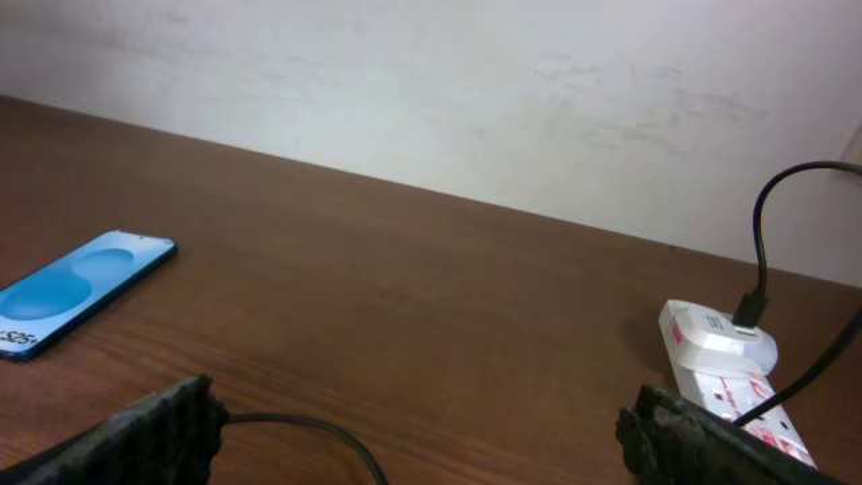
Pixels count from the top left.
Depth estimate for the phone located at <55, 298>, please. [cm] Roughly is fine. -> 33 centimetres
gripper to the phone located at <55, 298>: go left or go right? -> Left
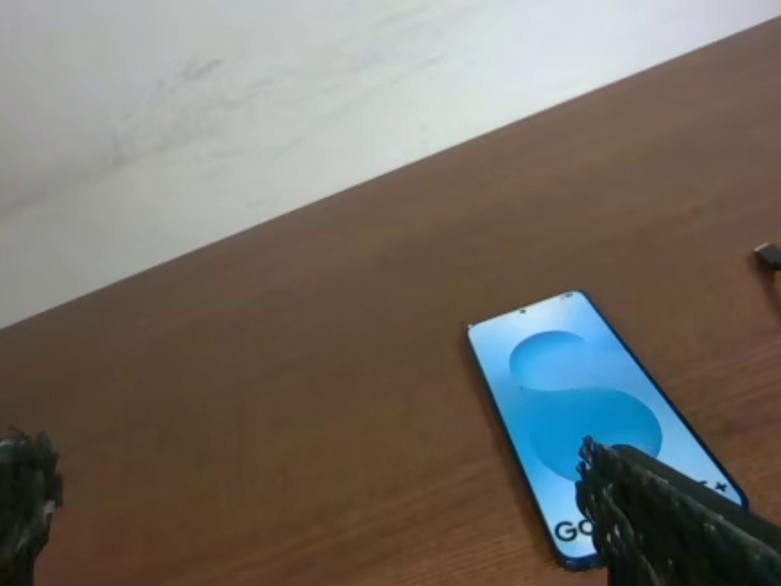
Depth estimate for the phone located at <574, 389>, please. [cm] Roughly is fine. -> 30 centimetres
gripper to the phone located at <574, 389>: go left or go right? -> Right
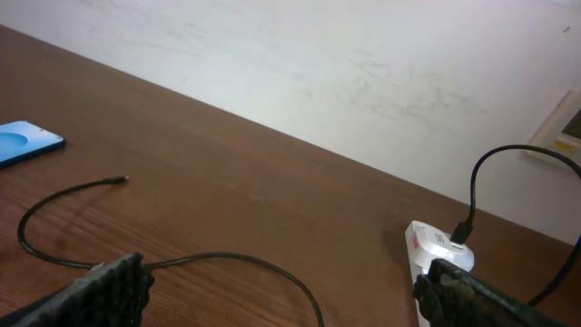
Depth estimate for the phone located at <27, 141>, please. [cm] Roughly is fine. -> 36 centimetres
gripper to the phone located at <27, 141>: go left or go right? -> Left
